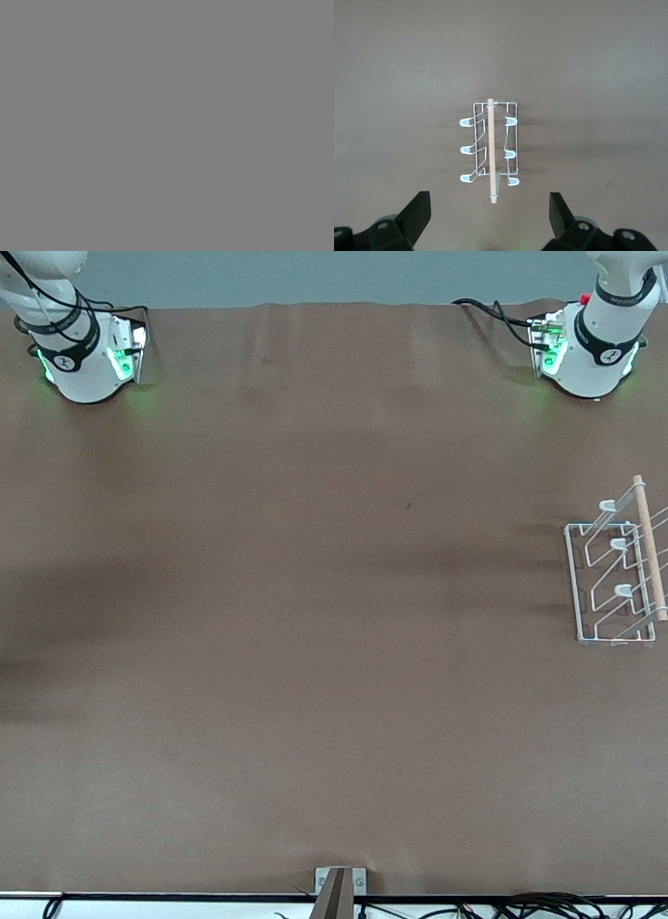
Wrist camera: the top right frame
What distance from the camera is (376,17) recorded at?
60.2 centimetres

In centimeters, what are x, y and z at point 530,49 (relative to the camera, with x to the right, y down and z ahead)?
(8.3, -23.1, 60.1)

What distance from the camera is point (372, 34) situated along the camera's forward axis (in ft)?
2.00

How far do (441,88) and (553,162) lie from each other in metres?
0.42

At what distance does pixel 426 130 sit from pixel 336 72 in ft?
1.09

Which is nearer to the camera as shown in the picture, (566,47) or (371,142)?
(566,47)

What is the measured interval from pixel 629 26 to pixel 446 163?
69.1 centimetres

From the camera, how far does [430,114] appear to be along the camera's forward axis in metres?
0.64

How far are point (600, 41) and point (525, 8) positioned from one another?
24.2cm

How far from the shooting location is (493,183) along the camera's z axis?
480mm

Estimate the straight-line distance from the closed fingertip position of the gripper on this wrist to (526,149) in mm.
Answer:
490

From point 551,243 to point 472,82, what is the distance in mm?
578

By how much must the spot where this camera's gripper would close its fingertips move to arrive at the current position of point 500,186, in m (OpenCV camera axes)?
(0.004, 0.133, 0.503)

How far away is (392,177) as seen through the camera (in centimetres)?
67.5

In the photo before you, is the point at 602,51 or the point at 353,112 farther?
the point at 353,112

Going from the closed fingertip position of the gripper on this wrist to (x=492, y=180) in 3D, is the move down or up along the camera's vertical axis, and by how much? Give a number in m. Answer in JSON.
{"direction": "down", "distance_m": 0.063}

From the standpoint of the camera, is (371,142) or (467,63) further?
(371,142)

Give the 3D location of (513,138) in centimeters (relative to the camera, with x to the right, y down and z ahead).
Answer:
(3.5, 3.5, 64.1)

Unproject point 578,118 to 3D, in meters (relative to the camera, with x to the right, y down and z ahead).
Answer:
(0.235, -0.029, 0.626)

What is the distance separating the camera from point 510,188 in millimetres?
667

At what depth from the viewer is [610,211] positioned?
0.67 meters

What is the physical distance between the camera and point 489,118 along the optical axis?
0.46m

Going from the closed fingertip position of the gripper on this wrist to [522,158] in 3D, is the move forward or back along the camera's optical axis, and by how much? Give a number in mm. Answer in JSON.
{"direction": "forward", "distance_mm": 487}

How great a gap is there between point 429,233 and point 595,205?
1.894ft

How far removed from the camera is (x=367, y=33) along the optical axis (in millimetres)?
609
